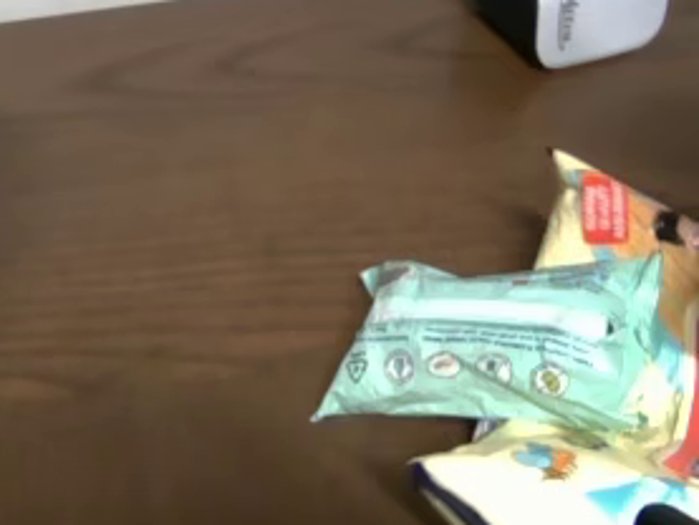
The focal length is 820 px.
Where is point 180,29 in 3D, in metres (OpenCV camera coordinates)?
(-0.117, -0.161, 0.555)

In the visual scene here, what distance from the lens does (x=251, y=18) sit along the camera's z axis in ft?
1.847

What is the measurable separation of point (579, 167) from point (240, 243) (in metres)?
0.160

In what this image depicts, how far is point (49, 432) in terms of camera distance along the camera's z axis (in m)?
0.320

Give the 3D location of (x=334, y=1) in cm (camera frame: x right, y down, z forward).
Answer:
(-1.2, -18.4, 58.3)

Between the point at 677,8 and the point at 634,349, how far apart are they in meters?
0.357

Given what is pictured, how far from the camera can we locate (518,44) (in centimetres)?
52.0

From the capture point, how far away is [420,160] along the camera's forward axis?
45.2 centimetres

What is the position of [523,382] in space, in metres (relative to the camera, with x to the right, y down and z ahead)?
(0.058, 0.041, 0.294)

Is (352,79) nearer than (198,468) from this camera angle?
No

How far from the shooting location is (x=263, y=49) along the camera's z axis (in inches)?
21.06

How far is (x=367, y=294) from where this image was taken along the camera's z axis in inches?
14.97

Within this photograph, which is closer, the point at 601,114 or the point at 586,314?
the point at 586,314

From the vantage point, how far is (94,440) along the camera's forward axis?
0.318 metres

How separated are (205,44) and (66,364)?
0.903 ft

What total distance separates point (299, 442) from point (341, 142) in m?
0.197

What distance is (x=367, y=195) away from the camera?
0.430 metres

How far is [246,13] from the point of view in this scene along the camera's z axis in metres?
0.569

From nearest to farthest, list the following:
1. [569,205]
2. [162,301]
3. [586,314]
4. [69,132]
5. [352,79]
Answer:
[586,314], [569,205], [162,301], [69,132], [352,79]

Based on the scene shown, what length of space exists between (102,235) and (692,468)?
0.276 meters

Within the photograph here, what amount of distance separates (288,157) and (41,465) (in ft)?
0.712

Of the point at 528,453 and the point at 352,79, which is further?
the point at 352,79

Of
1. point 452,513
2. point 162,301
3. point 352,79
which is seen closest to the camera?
point 452,513
